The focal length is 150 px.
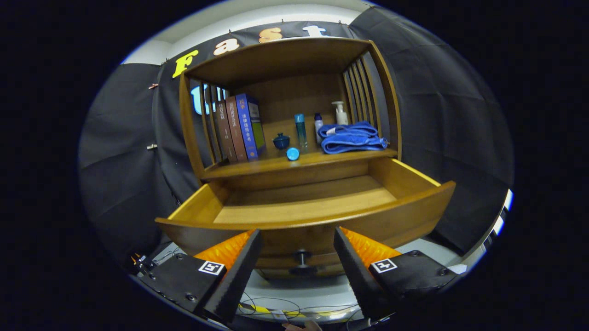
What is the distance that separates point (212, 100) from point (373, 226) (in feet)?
2.01

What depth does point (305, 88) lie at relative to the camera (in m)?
0.57

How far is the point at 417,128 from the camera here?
0.64 metres

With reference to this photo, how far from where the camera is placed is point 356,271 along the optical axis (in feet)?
0.23

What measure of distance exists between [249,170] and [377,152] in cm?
31.6

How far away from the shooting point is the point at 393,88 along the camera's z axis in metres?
0.25

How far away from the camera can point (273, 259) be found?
0.17 meters

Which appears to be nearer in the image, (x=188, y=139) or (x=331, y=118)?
(x=188, y=139)

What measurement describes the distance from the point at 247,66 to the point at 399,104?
2.945 ft

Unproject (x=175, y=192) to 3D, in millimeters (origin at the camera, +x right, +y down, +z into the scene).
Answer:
(-1056, 210, 974)

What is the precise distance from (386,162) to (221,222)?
1.517 ft

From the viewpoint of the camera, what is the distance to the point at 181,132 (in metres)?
0.88

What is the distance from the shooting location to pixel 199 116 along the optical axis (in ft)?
2.77

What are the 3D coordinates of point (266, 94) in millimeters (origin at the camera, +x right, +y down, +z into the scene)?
(-139, -398, 584)

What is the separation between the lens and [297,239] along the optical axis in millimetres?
156

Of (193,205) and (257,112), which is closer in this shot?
(193,205)

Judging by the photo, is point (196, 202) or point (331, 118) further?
point (331, 118)
